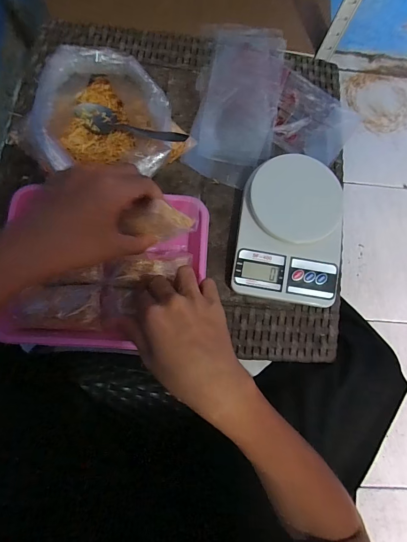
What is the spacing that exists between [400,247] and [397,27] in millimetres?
641

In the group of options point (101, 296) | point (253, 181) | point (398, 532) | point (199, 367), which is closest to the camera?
point (199, 367)

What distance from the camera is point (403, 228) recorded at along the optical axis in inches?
34.94

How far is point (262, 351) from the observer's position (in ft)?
1.25

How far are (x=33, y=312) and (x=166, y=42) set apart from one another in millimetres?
413

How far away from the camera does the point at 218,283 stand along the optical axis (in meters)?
0.39

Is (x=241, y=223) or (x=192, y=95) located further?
(x=192, y=95)

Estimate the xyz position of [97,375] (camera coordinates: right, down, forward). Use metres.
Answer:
(-0.158, 0.156, 0.478)

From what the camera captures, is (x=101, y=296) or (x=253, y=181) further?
(x=253, y=181)

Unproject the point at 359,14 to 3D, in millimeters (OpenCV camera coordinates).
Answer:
(433, -710, 888)

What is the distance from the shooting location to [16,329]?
1.087 feet

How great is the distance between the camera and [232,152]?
429 mm

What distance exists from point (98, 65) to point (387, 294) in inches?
33.42

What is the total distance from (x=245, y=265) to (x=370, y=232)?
647mm

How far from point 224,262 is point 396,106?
955 mm

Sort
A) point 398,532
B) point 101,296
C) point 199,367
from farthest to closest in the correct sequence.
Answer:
point 398,532, point 101,296, point 199,367

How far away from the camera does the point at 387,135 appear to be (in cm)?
97.0

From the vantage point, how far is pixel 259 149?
1.411 ft

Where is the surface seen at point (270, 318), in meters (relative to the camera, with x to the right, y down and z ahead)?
(0.081, 0.057, 0.390)

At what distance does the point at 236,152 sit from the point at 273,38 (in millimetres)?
178

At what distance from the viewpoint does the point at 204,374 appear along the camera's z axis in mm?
250

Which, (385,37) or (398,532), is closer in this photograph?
(398,532)

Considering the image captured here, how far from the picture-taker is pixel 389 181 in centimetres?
93.0
